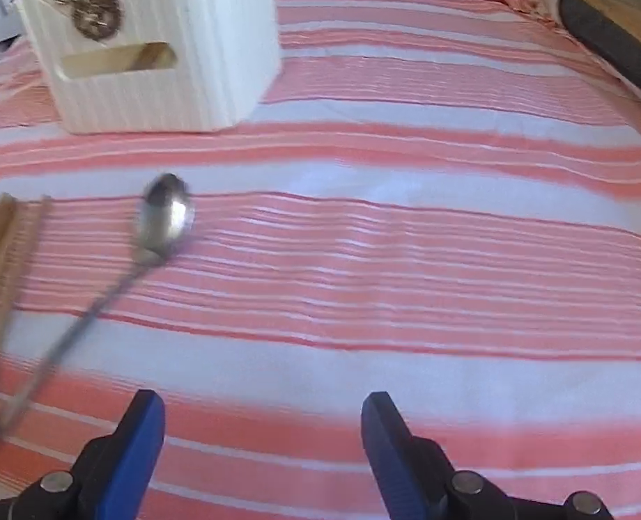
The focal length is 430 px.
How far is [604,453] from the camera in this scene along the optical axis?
0.12 m

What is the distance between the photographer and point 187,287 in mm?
175

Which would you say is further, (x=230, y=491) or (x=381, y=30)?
(x=381, y=30)

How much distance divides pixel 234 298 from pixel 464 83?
9.78 inches

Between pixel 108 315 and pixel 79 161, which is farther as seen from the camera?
pixel 79 161

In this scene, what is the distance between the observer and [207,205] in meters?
0.21

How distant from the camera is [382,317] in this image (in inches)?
6.50

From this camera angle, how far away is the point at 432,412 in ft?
0.45

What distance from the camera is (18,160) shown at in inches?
10.21

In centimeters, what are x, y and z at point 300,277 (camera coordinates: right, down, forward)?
(-0.8, 0.7, 17.8)

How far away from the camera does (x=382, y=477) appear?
94 millimetres

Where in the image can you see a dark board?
(617, 47)

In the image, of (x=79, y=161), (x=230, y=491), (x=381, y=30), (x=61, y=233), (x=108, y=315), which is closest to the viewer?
(x=230, y=491)

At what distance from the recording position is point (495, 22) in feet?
1.42

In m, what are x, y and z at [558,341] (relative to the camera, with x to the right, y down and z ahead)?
(0.099, 0.031, 0.154)

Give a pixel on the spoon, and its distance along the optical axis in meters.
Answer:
[164, 214], 0.180 meters

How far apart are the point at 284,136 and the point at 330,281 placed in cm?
11.4

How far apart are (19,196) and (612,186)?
379 millimetres

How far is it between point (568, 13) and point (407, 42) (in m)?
0.25
